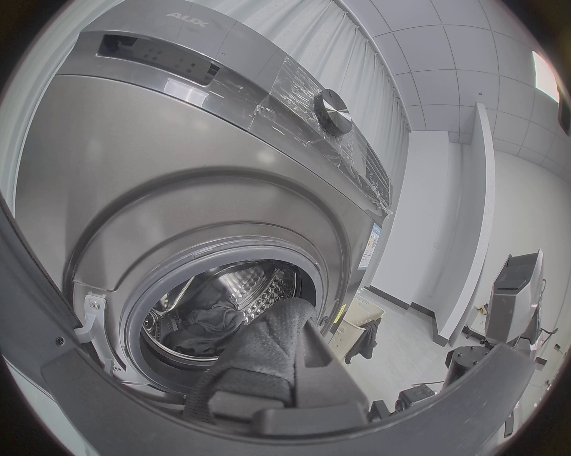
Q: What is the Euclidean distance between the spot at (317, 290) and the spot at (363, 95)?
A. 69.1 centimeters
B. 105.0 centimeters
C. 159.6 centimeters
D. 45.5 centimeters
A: C.
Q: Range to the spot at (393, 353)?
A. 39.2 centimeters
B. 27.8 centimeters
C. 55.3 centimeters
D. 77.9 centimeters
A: D.
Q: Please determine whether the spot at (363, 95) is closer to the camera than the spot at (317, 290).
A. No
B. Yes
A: A.
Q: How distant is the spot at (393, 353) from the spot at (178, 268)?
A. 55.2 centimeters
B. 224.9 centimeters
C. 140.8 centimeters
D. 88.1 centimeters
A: C.
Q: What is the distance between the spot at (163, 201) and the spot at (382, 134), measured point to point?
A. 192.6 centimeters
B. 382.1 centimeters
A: A.
